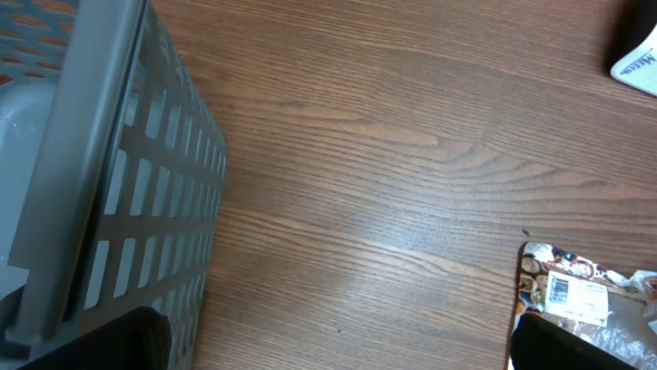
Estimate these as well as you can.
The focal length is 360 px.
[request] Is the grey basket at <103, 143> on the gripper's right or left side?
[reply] left
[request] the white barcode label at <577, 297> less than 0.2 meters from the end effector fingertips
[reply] no
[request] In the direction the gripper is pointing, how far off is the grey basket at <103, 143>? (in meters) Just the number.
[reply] 0.033
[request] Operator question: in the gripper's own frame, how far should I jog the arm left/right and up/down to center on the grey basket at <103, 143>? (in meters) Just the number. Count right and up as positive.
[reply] [-0.070, 0.041]
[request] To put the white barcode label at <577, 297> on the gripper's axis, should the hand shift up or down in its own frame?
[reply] down
